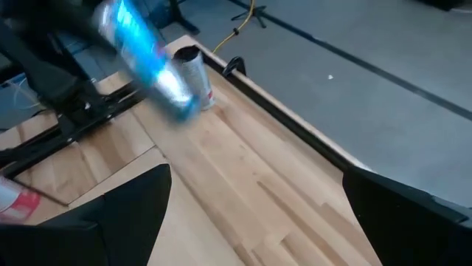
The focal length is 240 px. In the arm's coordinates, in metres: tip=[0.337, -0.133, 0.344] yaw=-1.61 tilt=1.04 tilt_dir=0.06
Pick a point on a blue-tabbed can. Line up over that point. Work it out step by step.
Blue-tabbed can: at (123, 29)
Spot straight below the gripper: below the image
Error right in the image ~ -0.120 m
Error up in the image ~ 0.156 m
Image right, in the arm's axes = (cos(yaw), sin(yaw)) = (cos(-1.61), sin(-1.61)) = (-0.039, -0.999)
Image up, in the arm's axes = (-sin(yaw), cos(yaw)) = (0.999, -0.039)
Move = error right * image right + error up * image up = -0.120 * (-0.039, -0.999) + 0.156 * (0.999, -0.039) = (0.161, 0.114) m
Target = tip + move = (0.337, -0.133) + (0.161, 0.114) = (0.498, -0.019) m
Distance to move = sqrt(0.161**2 + 0.114**2) = 0.197 m
Lined up to begin with (within 0.02 m)? 0.197 >= 0.02, so no
